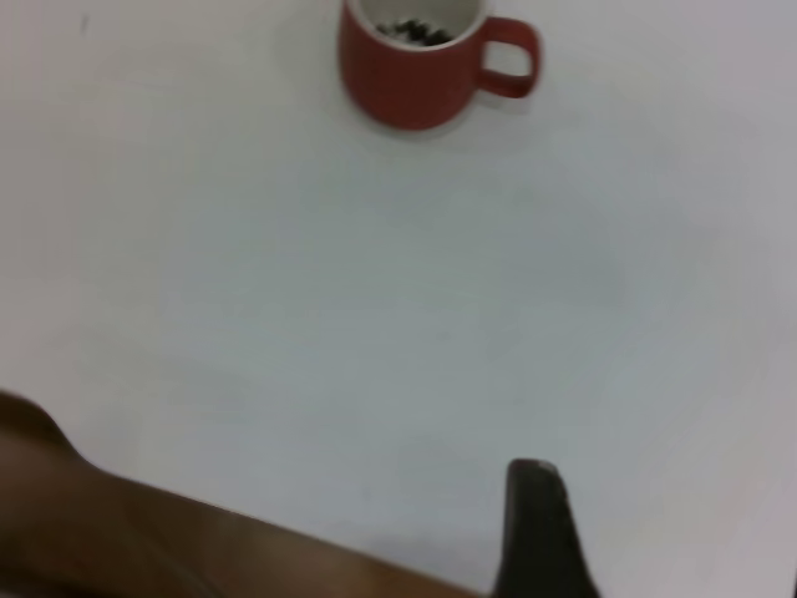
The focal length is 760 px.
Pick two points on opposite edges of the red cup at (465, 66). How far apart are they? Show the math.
Actual size ≈ 12.8 cm
Endpoints: (339, 66), (541, 66)
Apparent size = 541 − 339 = 202 px
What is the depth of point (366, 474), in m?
0.438
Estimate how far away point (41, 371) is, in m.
0.442
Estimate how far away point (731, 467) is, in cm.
45.3
